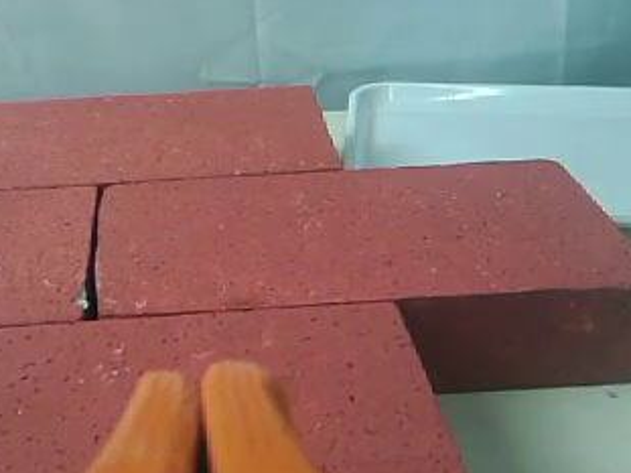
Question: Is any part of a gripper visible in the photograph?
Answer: Yes, two orange fingertips.

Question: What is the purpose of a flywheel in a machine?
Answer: A flywheel stores rotational energy and helps to keep the machine's speed steady.

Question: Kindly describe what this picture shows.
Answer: The picture shows several reddish, speckled bricks laid close together beneath a gripper's orange fingertips, with a pale tray behind them at the right.

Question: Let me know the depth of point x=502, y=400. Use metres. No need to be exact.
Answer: 0.45m

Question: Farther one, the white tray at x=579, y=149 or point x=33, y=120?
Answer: the white tray at x=579, y=149

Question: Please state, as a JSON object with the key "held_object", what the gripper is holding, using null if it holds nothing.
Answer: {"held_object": null}

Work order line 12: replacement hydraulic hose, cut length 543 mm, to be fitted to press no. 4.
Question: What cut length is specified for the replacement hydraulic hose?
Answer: 543 mm

